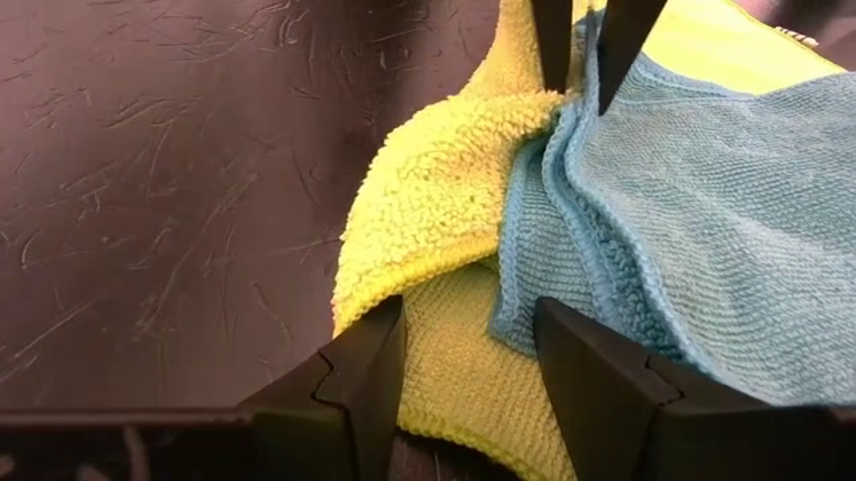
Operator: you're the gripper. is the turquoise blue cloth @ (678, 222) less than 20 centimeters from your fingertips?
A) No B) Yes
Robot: B) Yes
